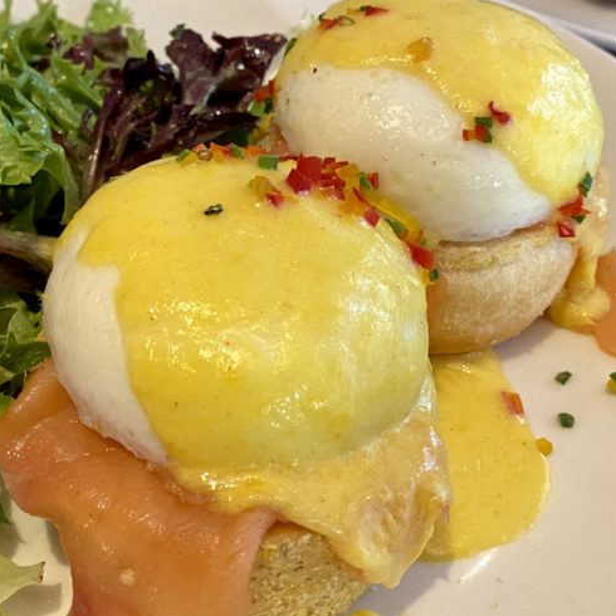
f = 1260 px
Q1. Let's figure out how wide the poached egg at (255, 348) is.
A1. Best guess: 0.067 meters.

Q2. Guess the length of the poached egg at (255, 348).
A2. I'd say 0.095 meters.

Q3. distance from camera to the poached egg at (255, 348)?
A3. Looks like 0.248 meters.

